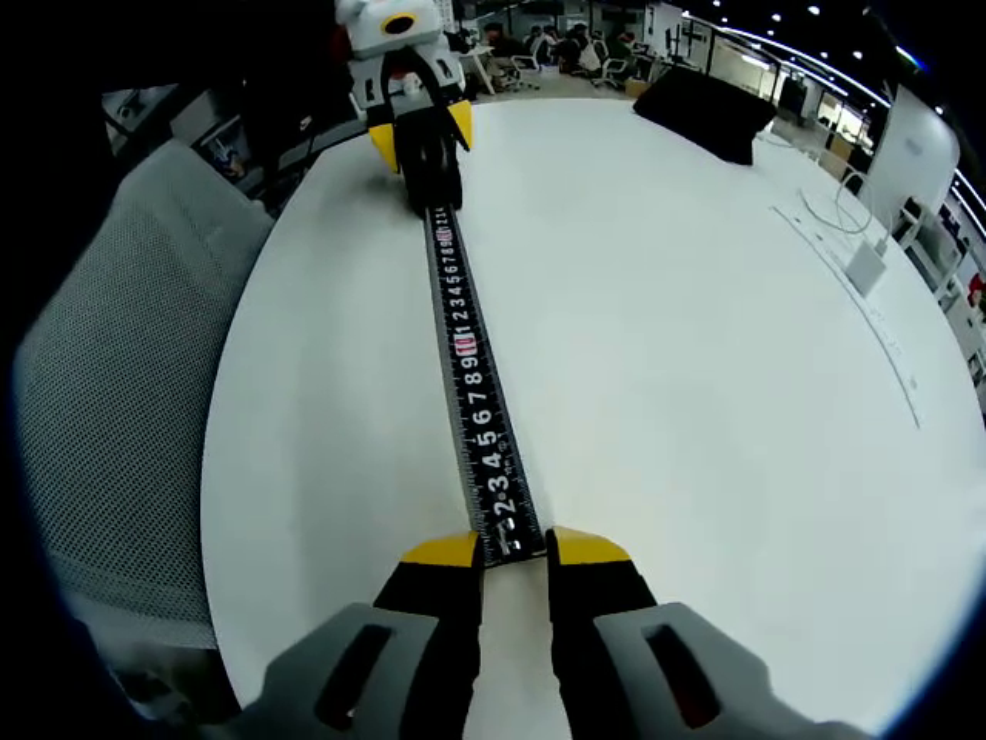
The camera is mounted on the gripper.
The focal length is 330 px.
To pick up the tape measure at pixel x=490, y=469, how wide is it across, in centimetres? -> 2.4 centimetres
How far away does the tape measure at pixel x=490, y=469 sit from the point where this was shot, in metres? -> 0.133 metres
